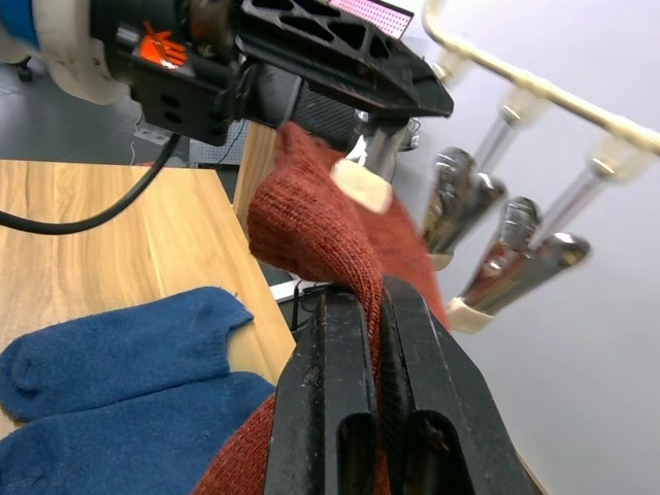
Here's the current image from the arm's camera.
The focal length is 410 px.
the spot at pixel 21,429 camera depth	0.232 metres.
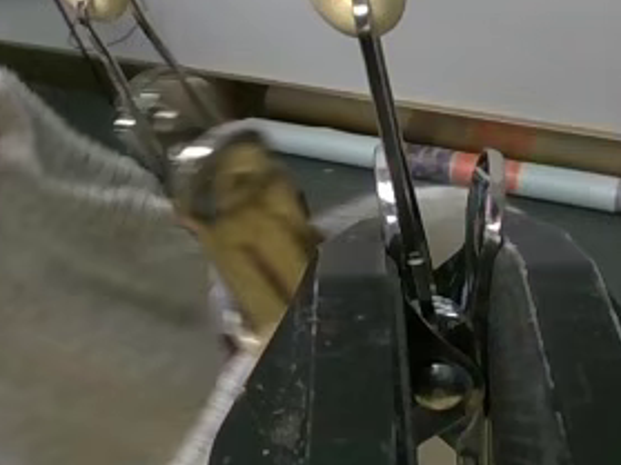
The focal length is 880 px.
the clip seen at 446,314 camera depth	0.091 metres.
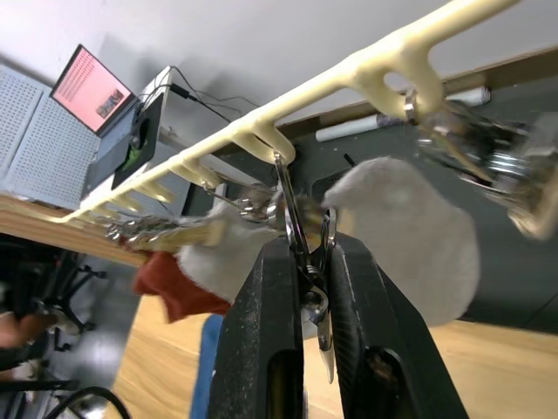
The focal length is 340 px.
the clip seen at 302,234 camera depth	0.093 metres.
